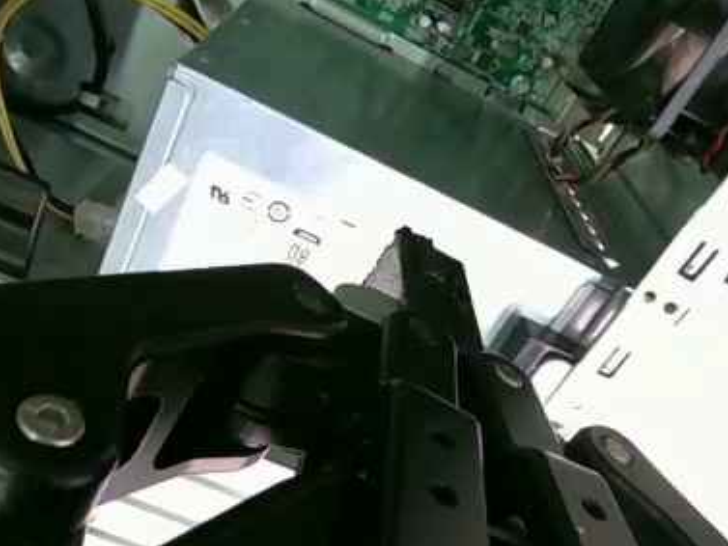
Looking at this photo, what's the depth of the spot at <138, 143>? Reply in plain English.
The z-distance from the camera to the spot at <138, 143> is 15in.
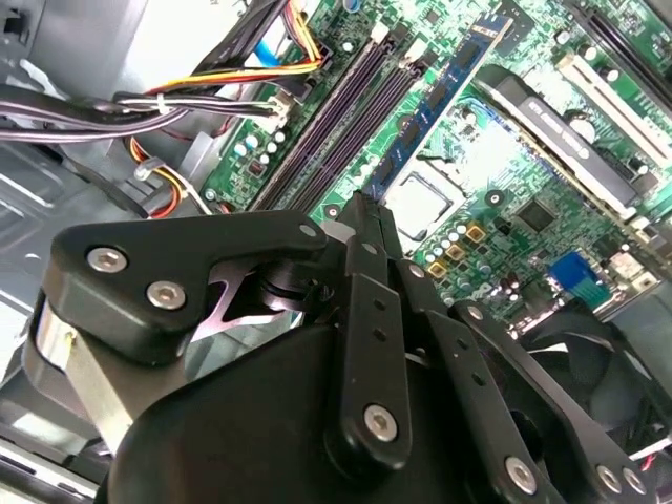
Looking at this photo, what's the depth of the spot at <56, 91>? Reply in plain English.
The z-distance from the camera to the spot at <56, 91> is 9in.
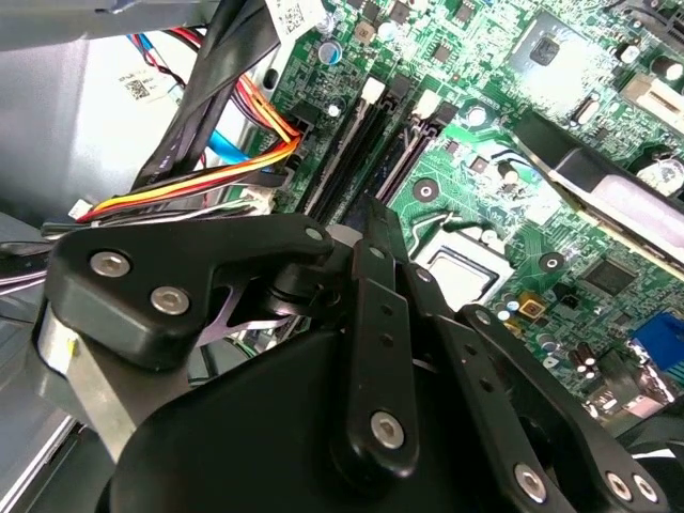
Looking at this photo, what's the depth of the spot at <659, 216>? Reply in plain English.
The z-distance from the camera to the spot at <659, 216> is 5in.
